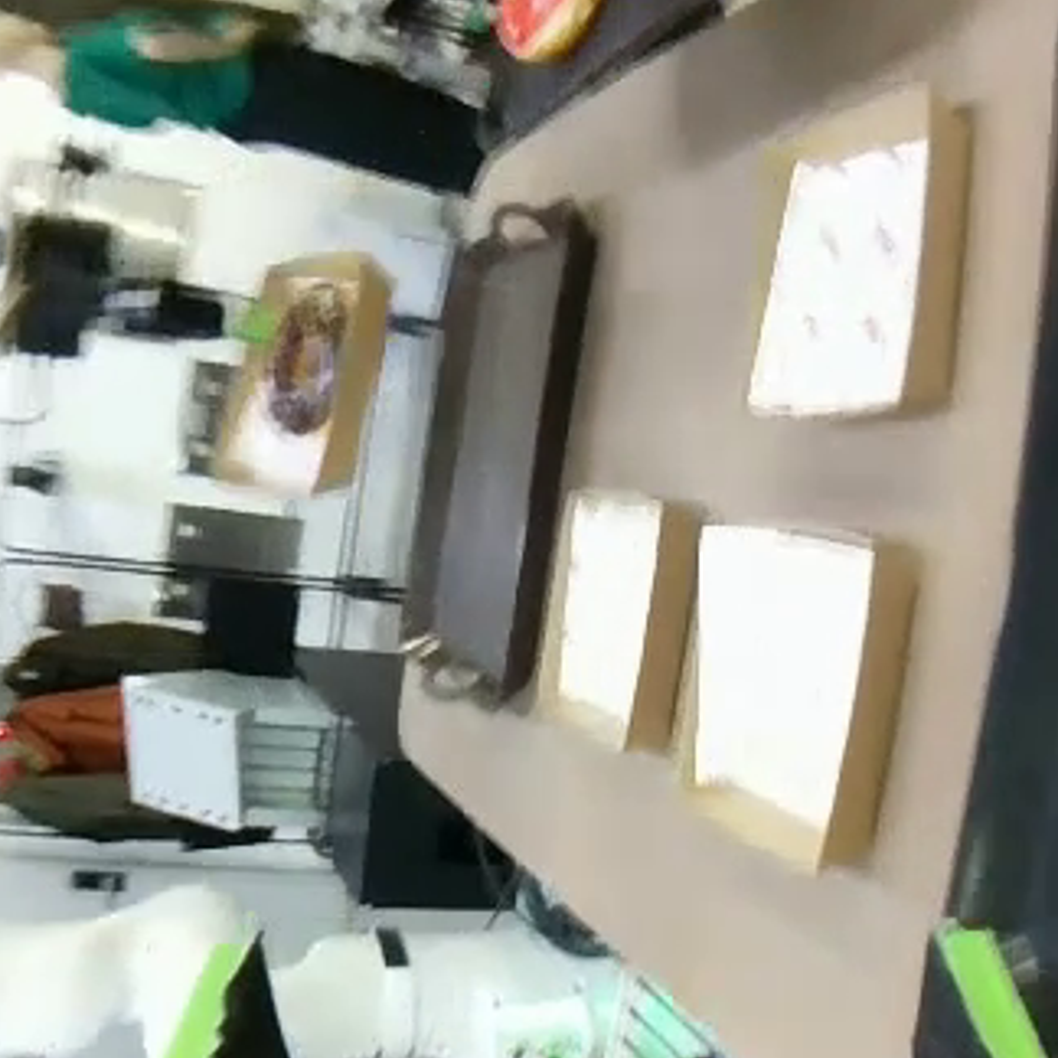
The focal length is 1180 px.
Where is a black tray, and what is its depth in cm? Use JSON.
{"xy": [520, 279], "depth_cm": 97.0}
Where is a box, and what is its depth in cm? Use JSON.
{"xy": [788, 703], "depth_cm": 53.7}
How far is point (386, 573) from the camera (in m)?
4.482
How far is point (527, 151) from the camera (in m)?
1.004
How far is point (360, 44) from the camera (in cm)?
276.9
